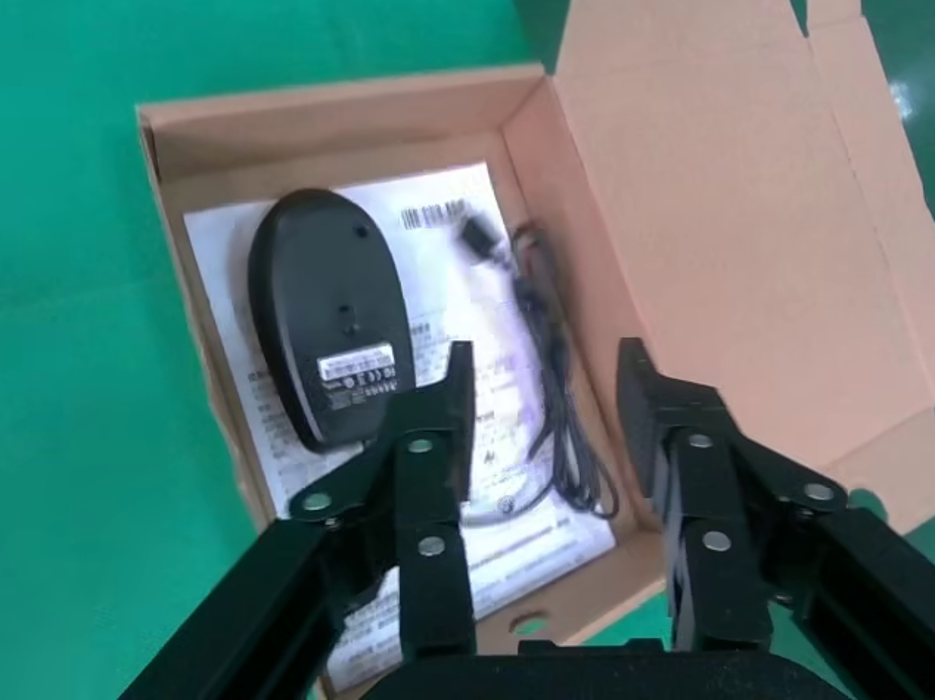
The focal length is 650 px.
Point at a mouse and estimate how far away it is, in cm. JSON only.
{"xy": [323, 310], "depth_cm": 24.4}
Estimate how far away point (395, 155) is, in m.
0.302
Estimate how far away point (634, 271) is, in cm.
28.8
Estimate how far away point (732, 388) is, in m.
0.300
